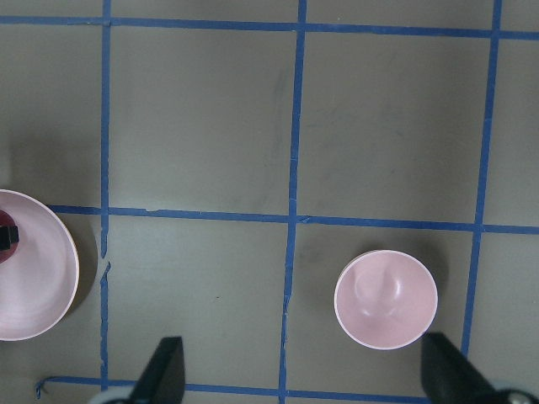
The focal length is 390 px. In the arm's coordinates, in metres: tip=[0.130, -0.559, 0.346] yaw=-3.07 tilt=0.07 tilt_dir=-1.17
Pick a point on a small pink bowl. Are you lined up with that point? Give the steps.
Small pink bowl: pixel (386, 295)
Going straight down, the gripper lands at: (289, 236)
Error right in the picture: about 0.124 m
Error up in the picture: about -0.079 m
Picture right, in the arm's axes = (cos(yaw), sin(yaw)) = (cos(-3.07), sin(-3.07)) = (-0.997, -0.072)
Picture up, in the arm's axes = (-sin(yaw), cos(yaw)) = (0.072, -0.997)
Move = error right * picture right + error up * picture up = 0.124 * (-0.997, -0.072) + (-0.079) * (0.072, -0.997) = (-0.129, 0.070) m
Goal = tip + move = (0.130, -0.559) + (-0.129, 0.070) = (0.001, -0.489) m
Length of the move = sqrt((-0.129)^2 + 0.070^2) = 0.147 m
Lined up (within 0.02 m)? 0.147 >= 0.02, so no
